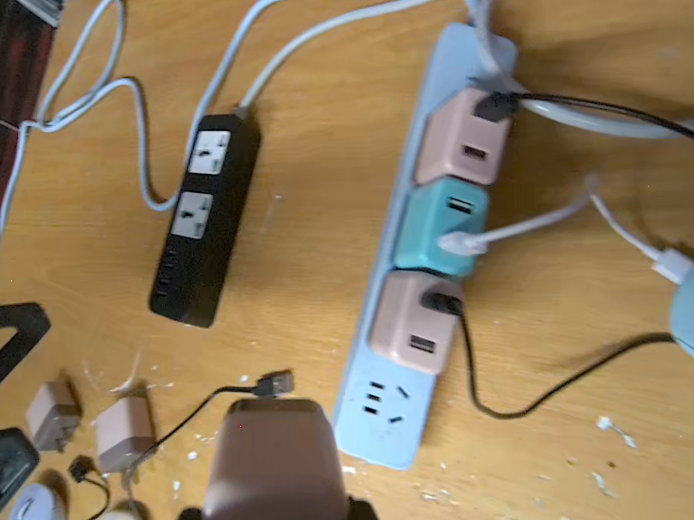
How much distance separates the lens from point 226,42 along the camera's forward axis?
17.75 inches

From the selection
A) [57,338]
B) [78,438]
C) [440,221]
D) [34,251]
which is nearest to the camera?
[440,221]

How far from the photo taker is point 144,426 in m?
0.381

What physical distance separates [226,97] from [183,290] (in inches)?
6.80

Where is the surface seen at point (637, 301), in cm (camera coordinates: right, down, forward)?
(13.3, 1.8, 26.6)

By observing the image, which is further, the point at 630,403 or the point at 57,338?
the point at 57,338

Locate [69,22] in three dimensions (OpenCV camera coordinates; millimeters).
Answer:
(-379, -305, 622)

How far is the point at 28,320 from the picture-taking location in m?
0.226

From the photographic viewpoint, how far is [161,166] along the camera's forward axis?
1.505ft

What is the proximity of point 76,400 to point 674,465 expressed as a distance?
1.454 ft

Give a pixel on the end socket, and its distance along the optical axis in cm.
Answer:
(384, 403), 27.3 cm

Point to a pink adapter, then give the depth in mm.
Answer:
(273,463), 82 mm

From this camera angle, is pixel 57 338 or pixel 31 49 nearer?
pixel 57 338

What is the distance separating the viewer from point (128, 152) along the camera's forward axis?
0.489 meters

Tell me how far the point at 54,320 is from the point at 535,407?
18.11 inches

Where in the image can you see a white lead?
(534,222)

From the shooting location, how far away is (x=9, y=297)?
543 mm

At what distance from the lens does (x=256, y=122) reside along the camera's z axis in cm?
40.9

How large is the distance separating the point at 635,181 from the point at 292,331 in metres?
0.209

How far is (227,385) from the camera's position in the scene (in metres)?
0.366
